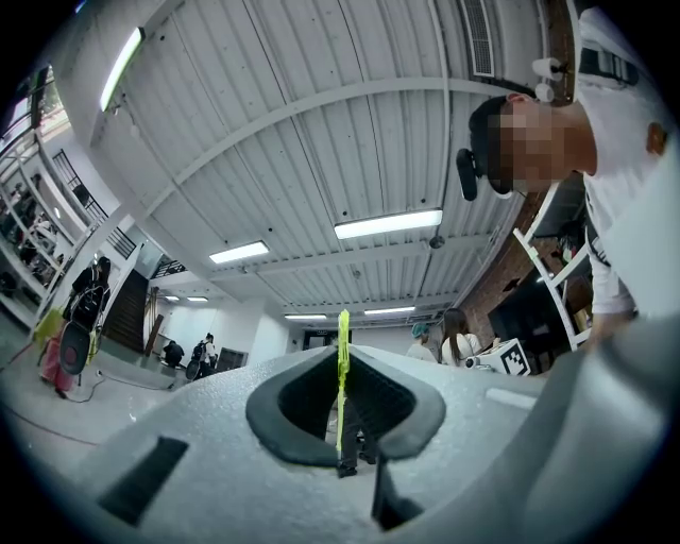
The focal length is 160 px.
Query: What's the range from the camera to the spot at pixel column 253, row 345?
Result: Approximately 3.29m.
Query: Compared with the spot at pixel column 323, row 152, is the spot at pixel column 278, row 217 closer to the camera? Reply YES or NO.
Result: NO.
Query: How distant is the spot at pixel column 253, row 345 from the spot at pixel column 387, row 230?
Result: Approximately 3.73m.
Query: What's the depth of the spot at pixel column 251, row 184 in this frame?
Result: Approximately 1.71m.
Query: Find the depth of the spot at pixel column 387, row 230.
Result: Approximately 1.75m.
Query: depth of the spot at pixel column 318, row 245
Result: Approximately 2.56m.
